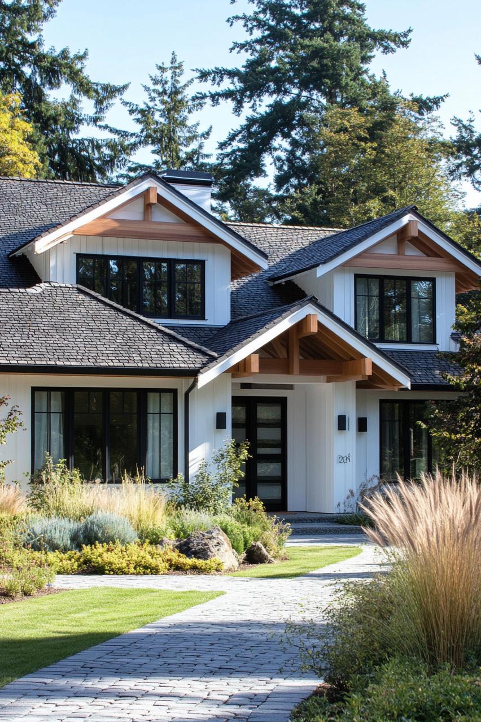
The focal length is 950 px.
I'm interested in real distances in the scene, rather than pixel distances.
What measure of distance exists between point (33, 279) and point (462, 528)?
51.2 ft

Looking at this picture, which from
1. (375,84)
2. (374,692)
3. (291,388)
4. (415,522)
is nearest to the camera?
(374,692)

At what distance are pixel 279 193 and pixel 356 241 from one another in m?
25.1

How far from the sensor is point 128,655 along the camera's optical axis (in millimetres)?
7357

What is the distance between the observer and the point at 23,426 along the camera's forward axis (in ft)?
56.1

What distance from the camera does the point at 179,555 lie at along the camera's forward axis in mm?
12660

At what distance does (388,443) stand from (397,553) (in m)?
14.7

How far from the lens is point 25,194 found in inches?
906

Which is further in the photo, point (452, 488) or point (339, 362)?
point (339, 362)

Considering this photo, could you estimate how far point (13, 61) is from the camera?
40.1m

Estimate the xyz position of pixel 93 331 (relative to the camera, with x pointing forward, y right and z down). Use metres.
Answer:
(17.78, -2.75, -0.56)

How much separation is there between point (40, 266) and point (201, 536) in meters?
9.15

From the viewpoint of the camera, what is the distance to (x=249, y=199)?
146 ft

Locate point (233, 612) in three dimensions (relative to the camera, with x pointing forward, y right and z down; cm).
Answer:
(915, -7, 243)

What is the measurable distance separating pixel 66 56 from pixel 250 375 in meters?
27.0

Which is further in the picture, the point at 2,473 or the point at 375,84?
the point at 375,84

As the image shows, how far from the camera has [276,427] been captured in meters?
20.6

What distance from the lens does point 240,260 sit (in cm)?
2120

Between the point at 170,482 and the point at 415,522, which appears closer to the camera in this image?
the point at 415,522

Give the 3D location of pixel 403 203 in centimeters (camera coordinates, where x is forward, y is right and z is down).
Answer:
(3750, 645, -625)

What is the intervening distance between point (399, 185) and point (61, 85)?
49.6ft

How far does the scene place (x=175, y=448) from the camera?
719 inches

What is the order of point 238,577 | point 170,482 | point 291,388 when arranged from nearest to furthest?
point 238,577, point 170,482, point 291,388
